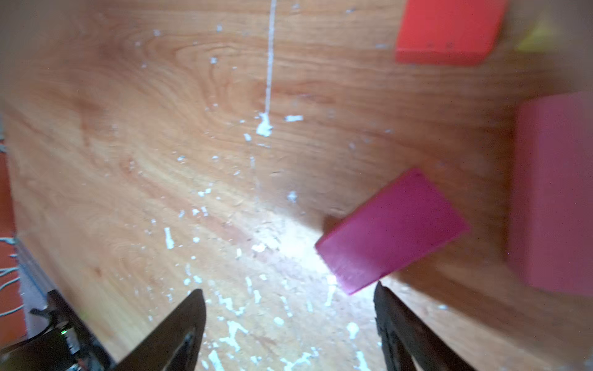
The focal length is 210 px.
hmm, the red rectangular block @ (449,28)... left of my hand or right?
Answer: Right.
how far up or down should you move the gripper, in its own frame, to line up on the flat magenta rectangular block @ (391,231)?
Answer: It's 2.6 cm up in the gripper's frame.
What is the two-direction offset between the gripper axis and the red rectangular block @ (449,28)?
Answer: Move the gripper 5.7 cm right and 10.0 cm up.
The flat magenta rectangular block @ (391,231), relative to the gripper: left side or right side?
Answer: Looks like right.
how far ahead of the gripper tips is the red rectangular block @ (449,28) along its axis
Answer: Approximately 2.8 cm.
